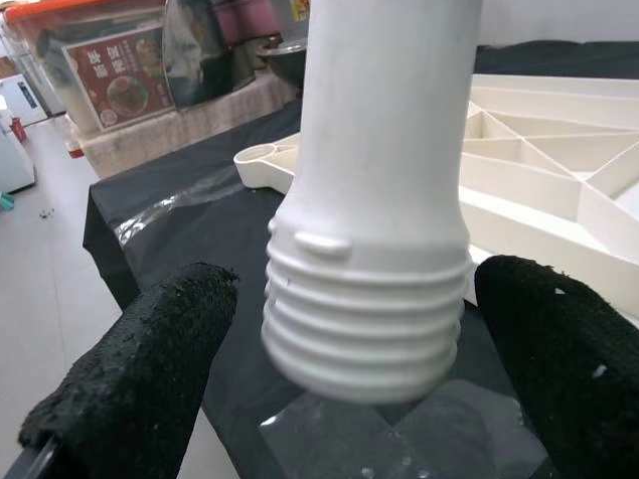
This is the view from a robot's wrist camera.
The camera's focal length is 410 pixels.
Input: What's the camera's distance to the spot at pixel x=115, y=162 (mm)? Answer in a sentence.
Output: In camera coordinates, the spot at pixel x=115, y=162 has a depth of 1064 mm.
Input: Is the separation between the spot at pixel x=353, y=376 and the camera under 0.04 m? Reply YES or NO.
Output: NO
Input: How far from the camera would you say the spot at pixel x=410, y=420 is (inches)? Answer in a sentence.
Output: Seen from the camera, the spot at pixel x=410, y=420 lies at a depth of 8.6 in.
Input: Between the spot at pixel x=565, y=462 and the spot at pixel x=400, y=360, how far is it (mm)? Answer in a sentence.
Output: The real-world distance between the spot at pixel x=400, y=360 and the spot at pixel x=565, y=462 is approximately 32 mm.
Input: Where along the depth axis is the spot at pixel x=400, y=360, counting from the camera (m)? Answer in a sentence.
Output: From the lens, the spot at pixel x=400, y=360 is about 0.069 m away.
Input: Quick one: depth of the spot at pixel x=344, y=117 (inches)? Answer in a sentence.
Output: The spot at pixel x=344, y=117 is at a depth of 2.7 in.
